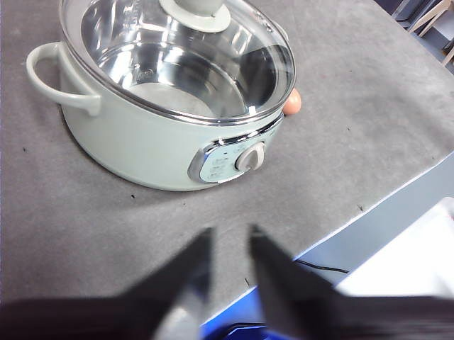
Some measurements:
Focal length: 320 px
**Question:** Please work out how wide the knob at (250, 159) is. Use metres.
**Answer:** Just about 0.033 metres.

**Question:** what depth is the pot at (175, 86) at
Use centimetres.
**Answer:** It's roughly 45.9 centimetres from the lens.

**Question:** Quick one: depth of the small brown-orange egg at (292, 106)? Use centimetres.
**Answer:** It's 52.6 centimetres away.

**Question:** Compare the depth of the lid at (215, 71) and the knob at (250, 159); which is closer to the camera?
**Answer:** The knob is nearer.

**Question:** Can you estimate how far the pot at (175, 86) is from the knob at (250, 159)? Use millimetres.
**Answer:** Around 192 millimetres, point to point.

